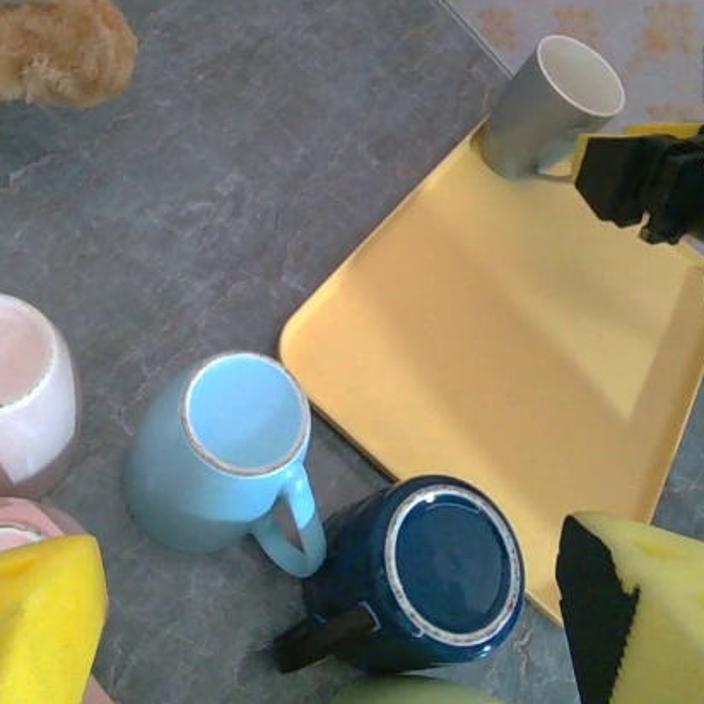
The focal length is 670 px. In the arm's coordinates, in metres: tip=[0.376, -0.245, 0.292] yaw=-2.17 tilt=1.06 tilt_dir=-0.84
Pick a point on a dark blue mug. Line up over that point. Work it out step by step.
Dark blue mug: pixel (441, 564)
Where the gripper would land: (107, 669)
Error right in the image ≈ 0.134 m
Error up in the image ≈ 0.040 m
Image right, in the arm's axes = (cos(yaw), sin(yaw)) = (cos(-2.17), sin(-2.17)) = (-0.564, -0.826)
Image up, in the arm's axes = (-sin(yaw), cos(yaw)) = (0.826, -0.564)
Move = error right * image right + error up * image up = 0.134 * (-0.564, -0.826) + 0.040 * (0.826, -0.564) = (-0.043, -0.133) m
Goal = tip + move = (0.376, -0.245) + (-0.043, -0.133) = (0.333, -0.378) m
Length of the move = sqrt((-0.043)^2 + (-0.133)^2) = 0.140 m
Lined up before moving (within 0.02 m)? 0.140 >= 0.02, so no
